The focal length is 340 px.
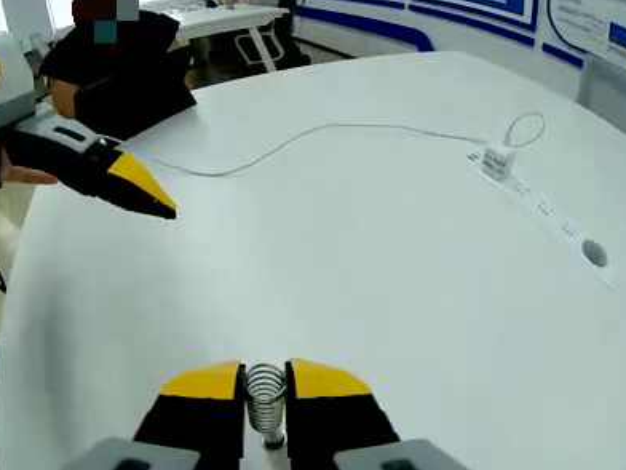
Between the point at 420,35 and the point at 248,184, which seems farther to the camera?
the point at 420,35

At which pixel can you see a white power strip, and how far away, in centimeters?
[545,207], 34.1 centimeters

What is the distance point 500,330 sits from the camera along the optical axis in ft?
0.767

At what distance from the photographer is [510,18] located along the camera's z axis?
1544 mm

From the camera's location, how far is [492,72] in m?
0.747

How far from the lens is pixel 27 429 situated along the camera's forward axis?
0.153 m

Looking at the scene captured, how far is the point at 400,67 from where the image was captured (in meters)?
0.720

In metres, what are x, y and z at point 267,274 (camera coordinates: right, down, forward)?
(-0.038, 0.033, 0.281)

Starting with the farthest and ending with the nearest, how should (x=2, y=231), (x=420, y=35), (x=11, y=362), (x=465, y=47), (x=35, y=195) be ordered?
(x=420, y=35) > (x=465, y=47) > (x=2, y=231) > (x=35, y=195) > (x=11, y=362)

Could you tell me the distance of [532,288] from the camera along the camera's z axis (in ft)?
0.852

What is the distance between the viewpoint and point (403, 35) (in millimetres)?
2487

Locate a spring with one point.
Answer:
[262, 395]

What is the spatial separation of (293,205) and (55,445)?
31.3cm

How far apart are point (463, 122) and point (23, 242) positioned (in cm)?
66.8

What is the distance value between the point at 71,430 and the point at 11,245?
190.7 centimetres

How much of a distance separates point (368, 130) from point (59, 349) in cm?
46.3

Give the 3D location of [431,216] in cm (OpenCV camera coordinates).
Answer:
(12.3, -1.7, 33.2)

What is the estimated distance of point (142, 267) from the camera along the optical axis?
28.3 cm

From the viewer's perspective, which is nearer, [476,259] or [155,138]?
[476,259]
